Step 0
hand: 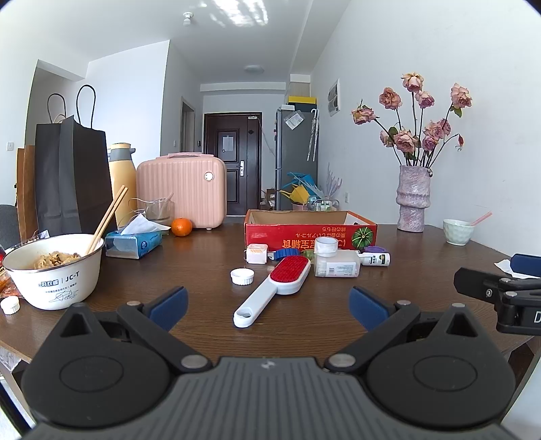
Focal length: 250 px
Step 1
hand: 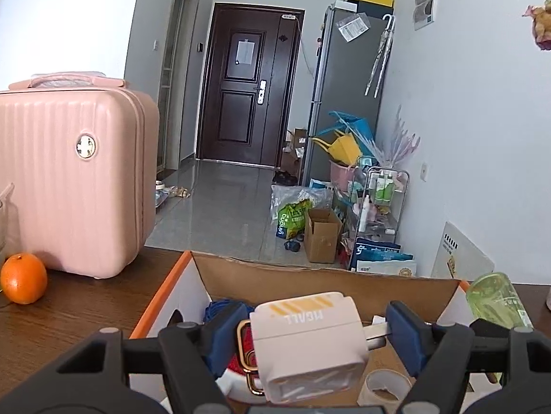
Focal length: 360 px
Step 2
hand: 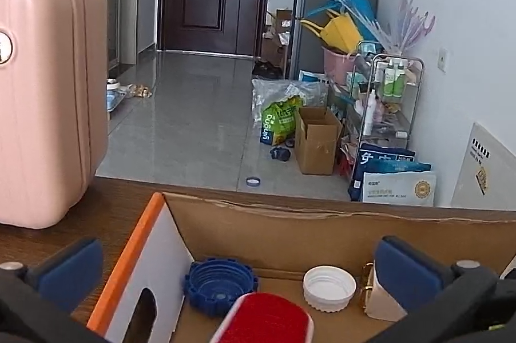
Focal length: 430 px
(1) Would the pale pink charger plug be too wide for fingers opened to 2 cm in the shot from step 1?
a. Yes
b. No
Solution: a
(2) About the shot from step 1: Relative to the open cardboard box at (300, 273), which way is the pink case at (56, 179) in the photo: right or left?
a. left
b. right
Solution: a
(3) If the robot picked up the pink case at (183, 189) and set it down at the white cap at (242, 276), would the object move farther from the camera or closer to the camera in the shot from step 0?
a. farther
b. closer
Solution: b
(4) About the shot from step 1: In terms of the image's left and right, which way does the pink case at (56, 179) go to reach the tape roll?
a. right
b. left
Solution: a
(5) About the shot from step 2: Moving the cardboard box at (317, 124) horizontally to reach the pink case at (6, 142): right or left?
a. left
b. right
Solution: a
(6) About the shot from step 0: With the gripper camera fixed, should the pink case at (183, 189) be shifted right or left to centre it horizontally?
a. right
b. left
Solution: a
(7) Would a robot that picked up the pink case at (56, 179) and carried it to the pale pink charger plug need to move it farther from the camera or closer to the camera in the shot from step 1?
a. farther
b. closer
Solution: b
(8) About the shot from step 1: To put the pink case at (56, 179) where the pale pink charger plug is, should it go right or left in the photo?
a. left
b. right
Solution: b
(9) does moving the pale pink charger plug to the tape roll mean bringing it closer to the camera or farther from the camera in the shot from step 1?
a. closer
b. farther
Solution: b
